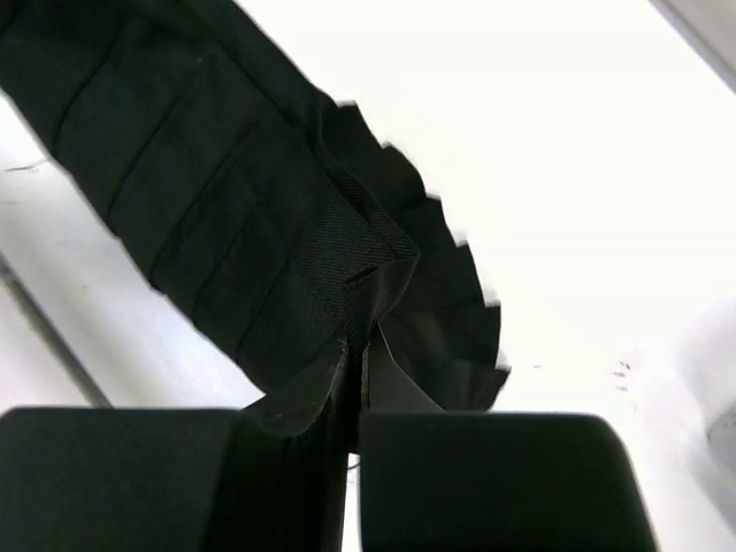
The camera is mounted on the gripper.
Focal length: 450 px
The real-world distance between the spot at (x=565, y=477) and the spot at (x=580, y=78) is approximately 0.54 meters.
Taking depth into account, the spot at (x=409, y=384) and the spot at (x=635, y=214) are 0.46 meters apart.
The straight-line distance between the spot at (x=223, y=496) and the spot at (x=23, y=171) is 0.56 meters.
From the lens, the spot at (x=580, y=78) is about 0.48 meters away.
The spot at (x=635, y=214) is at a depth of 0.46 meters.
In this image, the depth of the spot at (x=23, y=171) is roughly 0.45 meters.
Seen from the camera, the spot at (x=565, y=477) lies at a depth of 0.03 meters.
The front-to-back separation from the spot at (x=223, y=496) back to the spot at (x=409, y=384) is 0.06 meters.
